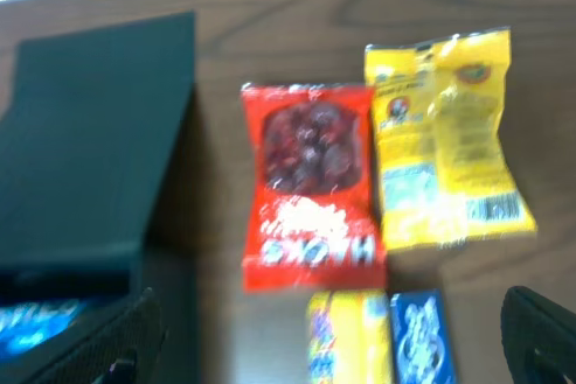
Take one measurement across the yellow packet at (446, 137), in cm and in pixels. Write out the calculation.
True size ≈ 16.3 cm
Edge pixels: (433, 41), (460, 240)
Apparent size = sqrt((460 - 433)^2 + (240 - 41)^2) = 201 px
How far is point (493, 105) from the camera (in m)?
0.285
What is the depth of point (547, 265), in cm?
28.8
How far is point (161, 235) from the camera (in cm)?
33.3
